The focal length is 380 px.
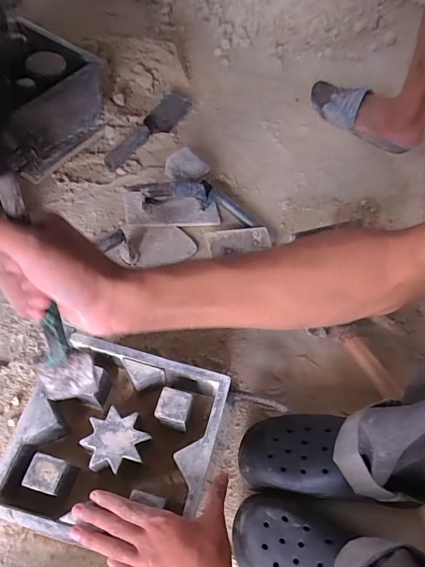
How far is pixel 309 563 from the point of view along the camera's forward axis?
0.392 meters

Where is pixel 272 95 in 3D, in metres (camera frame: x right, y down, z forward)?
(0.142, -0.431, 1.050)

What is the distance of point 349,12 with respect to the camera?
4.087 feet

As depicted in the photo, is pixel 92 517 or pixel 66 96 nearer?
pixel 92 517

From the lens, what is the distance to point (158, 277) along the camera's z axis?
282mm

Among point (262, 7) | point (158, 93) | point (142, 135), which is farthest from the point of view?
point (262, 7)

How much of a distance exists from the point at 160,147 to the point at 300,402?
604mm

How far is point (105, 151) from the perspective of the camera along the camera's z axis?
2.807 ft

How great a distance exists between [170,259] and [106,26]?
2.674ft

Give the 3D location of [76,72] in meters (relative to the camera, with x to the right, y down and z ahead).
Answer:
(-0.248, -0.359, 0.770)

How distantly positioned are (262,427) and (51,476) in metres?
0.278

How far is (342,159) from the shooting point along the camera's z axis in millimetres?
970

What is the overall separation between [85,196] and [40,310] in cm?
53.9

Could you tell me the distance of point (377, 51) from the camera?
4.001 feet

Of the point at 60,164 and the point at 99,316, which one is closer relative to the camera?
the point at 99,316

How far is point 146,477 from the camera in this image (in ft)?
1.468

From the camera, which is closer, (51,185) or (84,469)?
(84,469)

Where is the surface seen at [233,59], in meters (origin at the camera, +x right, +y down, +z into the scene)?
(0.048, -0.542, 1.115)

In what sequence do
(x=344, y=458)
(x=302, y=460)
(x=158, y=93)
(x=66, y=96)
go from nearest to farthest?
(x=344, y=458)
(x=302, y=460)
(x=66, y=96)
(x=158, y=93)

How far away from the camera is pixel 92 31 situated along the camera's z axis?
3.945 ft

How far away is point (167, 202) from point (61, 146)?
0.253 m

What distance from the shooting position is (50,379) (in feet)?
1.190

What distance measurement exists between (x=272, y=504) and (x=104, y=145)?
76.6 centimetres
